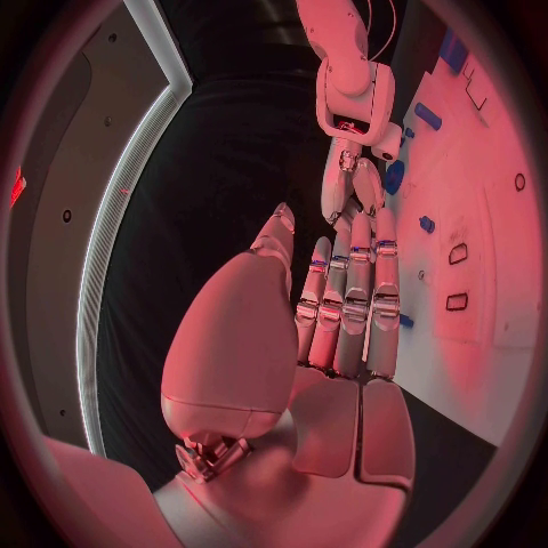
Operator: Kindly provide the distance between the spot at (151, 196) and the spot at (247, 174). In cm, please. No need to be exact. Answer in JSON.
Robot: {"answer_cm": 78}
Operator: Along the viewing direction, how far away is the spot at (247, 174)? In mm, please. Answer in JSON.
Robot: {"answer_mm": 745}
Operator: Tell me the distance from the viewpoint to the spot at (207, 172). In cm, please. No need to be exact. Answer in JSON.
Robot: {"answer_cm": 79}
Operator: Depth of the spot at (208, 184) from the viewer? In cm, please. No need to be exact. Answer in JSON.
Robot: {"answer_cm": 78}
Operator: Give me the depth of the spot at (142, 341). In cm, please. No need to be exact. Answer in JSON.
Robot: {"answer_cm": 75}
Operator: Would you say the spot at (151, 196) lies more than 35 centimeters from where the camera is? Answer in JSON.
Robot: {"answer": true}
